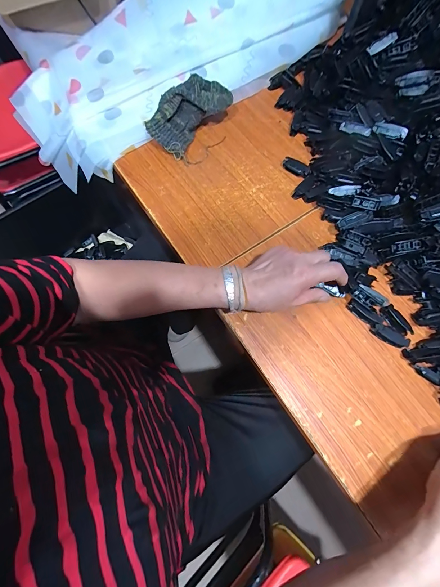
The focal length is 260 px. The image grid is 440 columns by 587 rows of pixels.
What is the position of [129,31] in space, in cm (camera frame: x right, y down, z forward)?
(-17.2, -49.7, 50.1)

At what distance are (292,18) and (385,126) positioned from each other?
11.67 inches

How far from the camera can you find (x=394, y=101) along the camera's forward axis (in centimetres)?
43.6

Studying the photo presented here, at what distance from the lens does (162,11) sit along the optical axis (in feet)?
1.561

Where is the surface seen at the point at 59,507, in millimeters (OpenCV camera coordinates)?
(-117, 157, 193)

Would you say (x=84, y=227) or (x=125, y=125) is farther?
(x=84, y=227)

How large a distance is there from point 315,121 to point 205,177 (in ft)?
0.742

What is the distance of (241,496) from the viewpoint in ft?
1.292

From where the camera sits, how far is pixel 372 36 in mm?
462

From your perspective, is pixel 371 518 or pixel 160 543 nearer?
pixel 160 543

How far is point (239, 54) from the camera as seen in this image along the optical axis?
490 millimetres

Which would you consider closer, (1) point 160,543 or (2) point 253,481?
(1) point 160,543

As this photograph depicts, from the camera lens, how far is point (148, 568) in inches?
8.12

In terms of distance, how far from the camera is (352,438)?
0.338 m

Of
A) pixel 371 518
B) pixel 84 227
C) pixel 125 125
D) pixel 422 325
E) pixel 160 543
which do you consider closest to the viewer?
pixel 160 543

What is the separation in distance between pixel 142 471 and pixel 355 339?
0.311 meters

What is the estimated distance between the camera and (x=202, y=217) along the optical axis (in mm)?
434

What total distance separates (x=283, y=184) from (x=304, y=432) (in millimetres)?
380

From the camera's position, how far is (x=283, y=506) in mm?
657

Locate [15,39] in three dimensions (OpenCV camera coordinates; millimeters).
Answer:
(-456, -568, 590)

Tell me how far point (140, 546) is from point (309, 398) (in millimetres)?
237

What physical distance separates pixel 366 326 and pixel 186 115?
442 millimetres

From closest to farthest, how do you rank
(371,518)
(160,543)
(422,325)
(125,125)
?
(160,543), (371,518), (422,325), (125,125)
